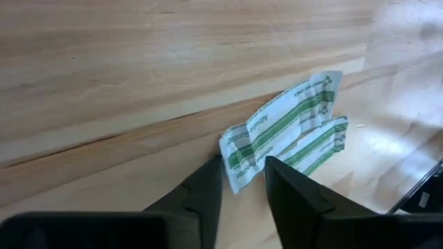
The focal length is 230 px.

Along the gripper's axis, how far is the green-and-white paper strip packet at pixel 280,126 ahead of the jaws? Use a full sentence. Along the tool axis, the green-and-white paper strip packet at pixel 280,126 sits beyond the tool tip by 1.9 cm.
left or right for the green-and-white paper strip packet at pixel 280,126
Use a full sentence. Relative to the end effector, the green-and-white paper strip packet at pixel 280,126 falls on the right.
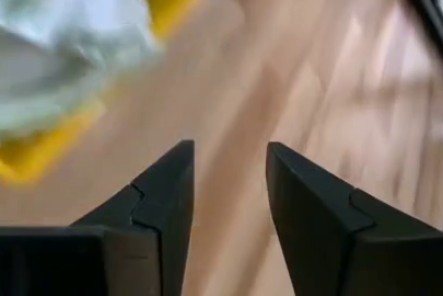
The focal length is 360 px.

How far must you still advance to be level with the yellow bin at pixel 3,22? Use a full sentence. In the pointing direction, the distance still to close between the jaws and the yellow bin at pixel 3,22 is 4.4 cm.
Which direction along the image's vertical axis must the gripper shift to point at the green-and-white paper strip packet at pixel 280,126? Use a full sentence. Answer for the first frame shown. To point straight at the green-and-white paper strip packet at pixel 280,126, the robot's hand shifts in its camera picture up.
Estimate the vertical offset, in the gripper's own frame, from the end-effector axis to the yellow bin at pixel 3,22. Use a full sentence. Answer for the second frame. According to the wrist camera, the yellow bin at pixel 3,22 sits relative to the claw's center line at 3.7 cm up.
